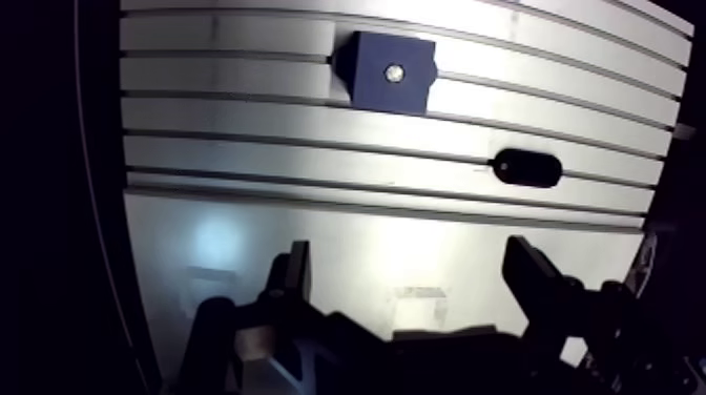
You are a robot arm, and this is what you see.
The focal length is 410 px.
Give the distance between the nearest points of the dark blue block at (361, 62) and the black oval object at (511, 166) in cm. 13.7 centimeters
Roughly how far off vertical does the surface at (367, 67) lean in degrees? 89 deg
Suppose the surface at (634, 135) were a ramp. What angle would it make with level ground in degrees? 0 deg
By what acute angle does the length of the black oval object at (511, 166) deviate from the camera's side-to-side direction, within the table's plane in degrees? 0 deg
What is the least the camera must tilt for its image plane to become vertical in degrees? 68 deg
